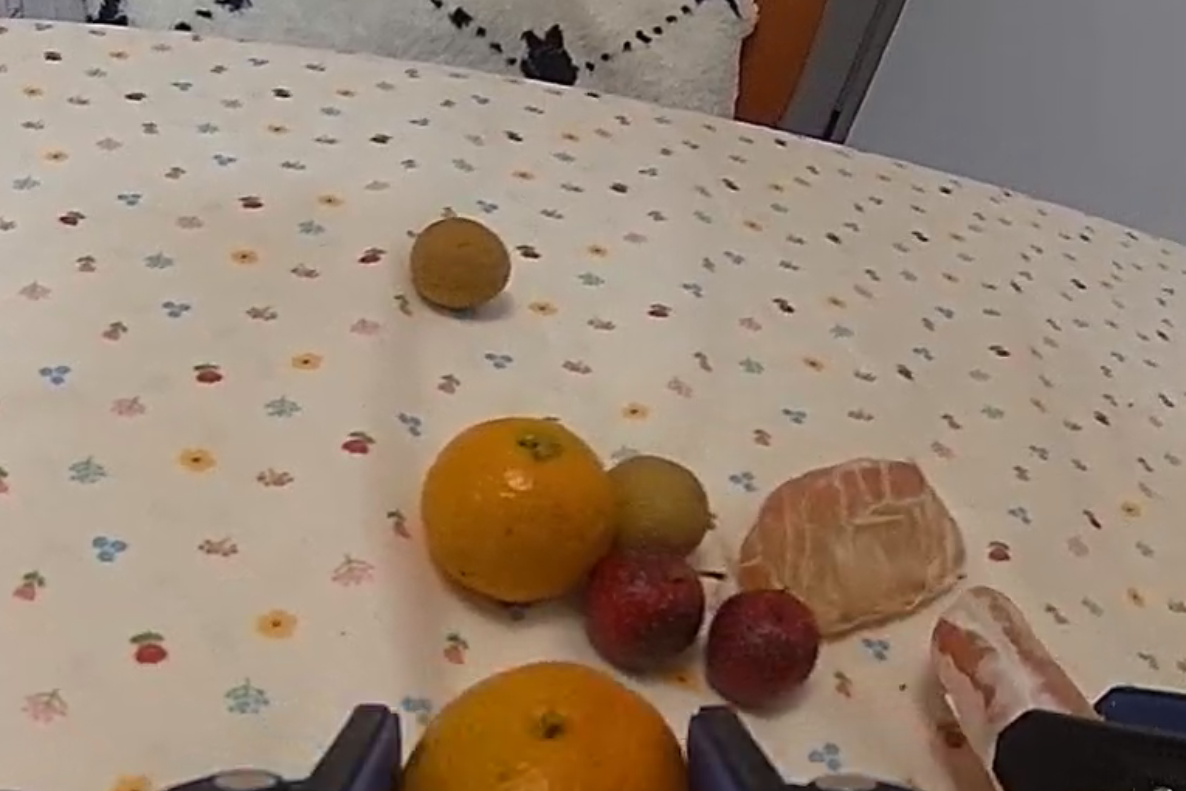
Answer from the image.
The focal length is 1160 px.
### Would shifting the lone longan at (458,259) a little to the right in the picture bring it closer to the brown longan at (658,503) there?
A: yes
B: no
A

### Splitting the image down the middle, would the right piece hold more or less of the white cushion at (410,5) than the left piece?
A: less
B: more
A

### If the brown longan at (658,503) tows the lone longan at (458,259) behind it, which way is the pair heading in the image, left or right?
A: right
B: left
A

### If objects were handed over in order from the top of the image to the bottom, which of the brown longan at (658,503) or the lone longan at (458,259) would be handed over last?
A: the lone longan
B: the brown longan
B

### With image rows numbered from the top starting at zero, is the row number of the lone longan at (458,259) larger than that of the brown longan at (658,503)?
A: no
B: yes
A

